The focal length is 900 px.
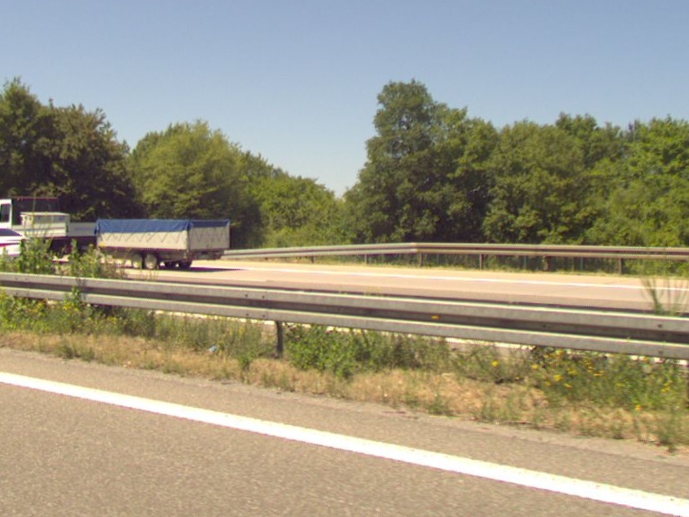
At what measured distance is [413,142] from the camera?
63.1 m

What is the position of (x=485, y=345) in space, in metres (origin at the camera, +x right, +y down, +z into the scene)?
(1.23, 0.75, 8.49)

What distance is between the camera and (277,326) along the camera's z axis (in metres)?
9.37

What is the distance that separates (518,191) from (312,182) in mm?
18452

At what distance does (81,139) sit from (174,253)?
138ft

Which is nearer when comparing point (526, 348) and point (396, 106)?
point (526, 348)

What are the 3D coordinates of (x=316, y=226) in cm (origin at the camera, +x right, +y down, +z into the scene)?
(-234, -238, 7013)

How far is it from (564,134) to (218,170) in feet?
81.6

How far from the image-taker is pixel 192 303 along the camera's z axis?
9.83 m

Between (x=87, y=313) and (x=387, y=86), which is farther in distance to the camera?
(x=387, y=86)

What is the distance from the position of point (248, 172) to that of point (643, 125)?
3037 centimetres

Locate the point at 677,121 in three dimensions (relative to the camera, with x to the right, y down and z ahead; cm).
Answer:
(2276, -939, 6666)

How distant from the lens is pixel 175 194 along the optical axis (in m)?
69.4

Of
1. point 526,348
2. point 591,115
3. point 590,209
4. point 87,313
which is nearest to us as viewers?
point 526,348

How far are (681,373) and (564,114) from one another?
215 ft

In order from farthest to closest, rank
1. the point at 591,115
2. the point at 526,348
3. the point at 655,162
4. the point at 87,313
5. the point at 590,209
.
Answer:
1. the point at 591,115
2. the point at 655,162
3. the point at 590,209
4. the point at 87,313
5. the point at 526,348

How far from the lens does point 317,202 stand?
233 feet

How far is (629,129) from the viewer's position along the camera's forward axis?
6935cm

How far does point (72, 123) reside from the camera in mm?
66287

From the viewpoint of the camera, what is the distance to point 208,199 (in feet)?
229

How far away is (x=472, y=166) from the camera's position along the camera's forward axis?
62646 millimetres

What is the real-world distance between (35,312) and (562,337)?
21.2 feet

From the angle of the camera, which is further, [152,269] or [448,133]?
[448,133]
